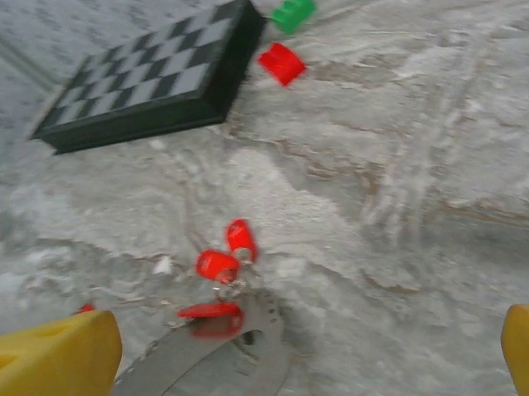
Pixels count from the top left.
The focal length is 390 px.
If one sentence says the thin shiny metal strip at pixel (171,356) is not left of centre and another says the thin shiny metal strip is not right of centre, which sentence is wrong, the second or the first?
the first
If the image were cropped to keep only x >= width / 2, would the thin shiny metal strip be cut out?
yes
